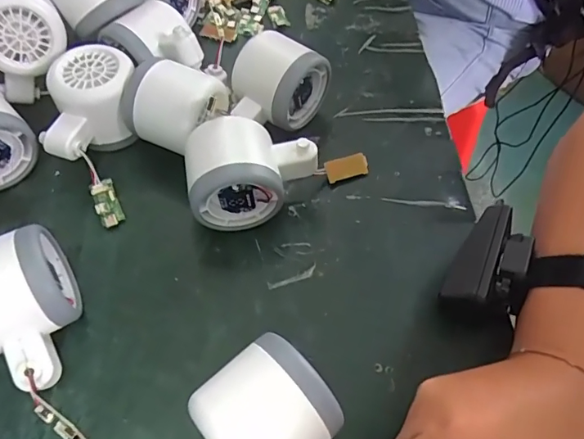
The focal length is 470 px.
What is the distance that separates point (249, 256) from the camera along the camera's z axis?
0.307 metres

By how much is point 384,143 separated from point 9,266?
26.1 cm

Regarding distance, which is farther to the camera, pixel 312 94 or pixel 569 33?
pixel 569 33

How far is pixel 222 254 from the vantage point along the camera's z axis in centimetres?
30.8

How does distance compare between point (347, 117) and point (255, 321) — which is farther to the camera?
point (347, 117)

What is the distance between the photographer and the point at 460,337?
0.290 m

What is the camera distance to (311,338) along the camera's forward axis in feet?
0.916

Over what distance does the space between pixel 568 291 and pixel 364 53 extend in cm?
26.3

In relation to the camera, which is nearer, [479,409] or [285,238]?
[479,409]

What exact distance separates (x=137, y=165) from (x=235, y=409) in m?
0.204

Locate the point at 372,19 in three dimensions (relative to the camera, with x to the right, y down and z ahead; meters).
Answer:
(0.075, -0.186, 0.434)

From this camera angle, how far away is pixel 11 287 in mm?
245

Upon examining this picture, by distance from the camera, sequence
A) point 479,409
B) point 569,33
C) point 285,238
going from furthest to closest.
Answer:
1. point 569,33
2. point 285,238
3. point 479,409

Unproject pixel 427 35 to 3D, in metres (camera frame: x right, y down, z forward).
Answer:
(0.193, -0.261, 0.666)

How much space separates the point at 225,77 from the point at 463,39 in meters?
0.453

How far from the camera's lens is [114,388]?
0.857 ft

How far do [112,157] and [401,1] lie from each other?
305 mm

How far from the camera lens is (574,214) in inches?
10.41

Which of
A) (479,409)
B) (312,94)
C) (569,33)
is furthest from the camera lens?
(569,33)

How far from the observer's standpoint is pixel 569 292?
241 mm

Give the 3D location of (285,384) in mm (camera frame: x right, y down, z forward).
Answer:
(-3, 74, 211)

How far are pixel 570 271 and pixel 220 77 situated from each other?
10.64 inches

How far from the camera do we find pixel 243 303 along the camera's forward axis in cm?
29.0
